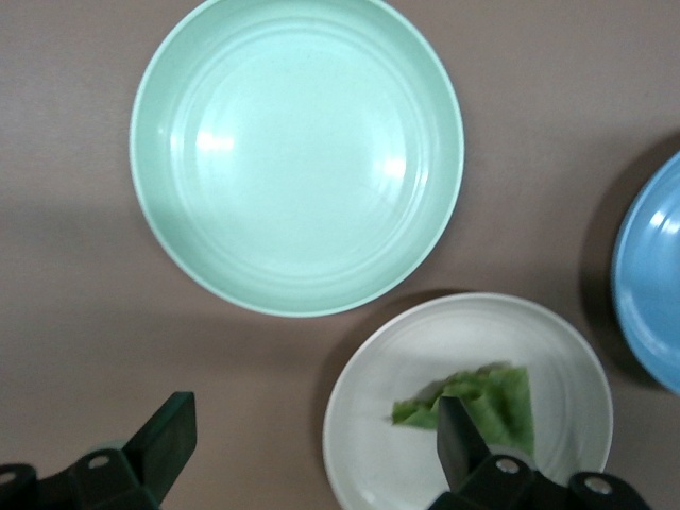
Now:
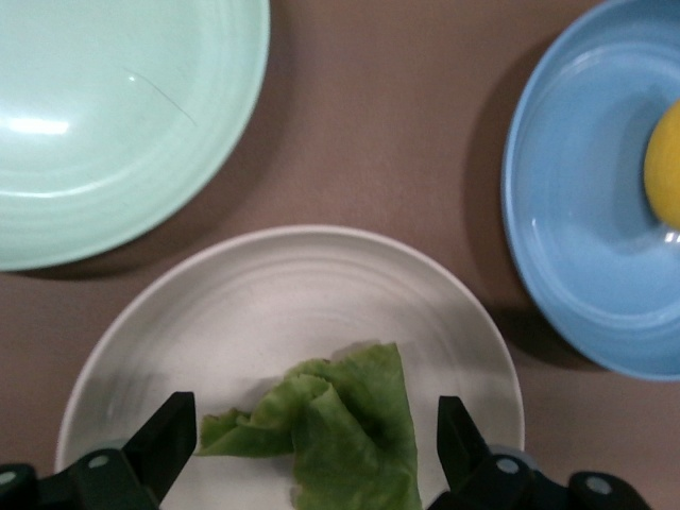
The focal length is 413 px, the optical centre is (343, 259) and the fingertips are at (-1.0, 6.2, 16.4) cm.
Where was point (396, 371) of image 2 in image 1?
[525, 387]
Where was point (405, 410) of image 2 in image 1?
[528, 410]
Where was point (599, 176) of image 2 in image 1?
out of view
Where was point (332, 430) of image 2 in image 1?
[481, 421]
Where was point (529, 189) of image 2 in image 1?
[633, 266]
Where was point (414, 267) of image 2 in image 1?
[540, 319]
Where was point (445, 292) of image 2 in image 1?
[561, 335]
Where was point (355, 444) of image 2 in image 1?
[496, 430]
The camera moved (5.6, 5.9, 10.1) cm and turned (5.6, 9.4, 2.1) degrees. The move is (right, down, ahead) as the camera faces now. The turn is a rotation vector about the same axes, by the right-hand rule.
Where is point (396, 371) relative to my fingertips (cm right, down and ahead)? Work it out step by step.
Same point in image 1: (525, 387)
Lens distortion: small
Corrected for the turn = (525, 387) rotated by (-5.6, -9.4, -2.1) degrees = (459, 418)
Shift in x = 459 - 396 = 63 px
Pixels from centre = 459 - 343 = 116 px
Depth = (focal length × move right - pixels from centre × move ahead) / shift = (413 × 5.6 - 116 × 10.1) / 63 = (2312.8 - 1171.6) / 63 = 1141.2 / 63 = 18.1 cm
Right of the camera = (x - centre x) × depth / focal length = (396 - 343) × 18.1 / 413 = 2.3 cm
Down from the camera = (y - centre y) × depth / focal length = (371 - 259) × 18.1 / 413 = 4.9 cm
From the fingertips = (right, down, depth) - fingertips = (2.3, 4.9, 18.1) - (-1.0, 6.2, 16.4) = (3.3, -1.3, 1.7) cm
If I closed now, would that point be between the fingertips? no
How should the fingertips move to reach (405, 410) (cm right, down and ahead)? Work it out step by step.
Same point in image 1: (528, 410)
Lens distortion: small
Corrected for the turn = (528, 410) rotated by (-5.6, -9.4, -2.1) degrees = (463, 441)
Shift in x = 463 - 405 = 58 px
Pixels from centre = 463 - 343 = 120 px
Depth = (focal length × move right - pixels from centre × move ahead) / shift = (413 × 5.6 - 120 × 10.1) / 58 = (2312.8 - 1212) / 58 = 1100.8 / 58 = 19.0 cm
Right of the camera = (x - centre x) × depth / focal length = (405 - 343) × 19.0 / 413 = 2.9 cm
Down from the camera = (y - centre y) × depth / focal length = (410 - 259) × 19.0 / 413 = 6.9 cm
From the fingertips = (right, down, depth) - fingertips = (2.9, 6.9, 19.0) - (-1.0, 6.2, 16.4) = (3.9, 0.7, 2.6) cm
If I closed now, would that point be between the fingertips? no
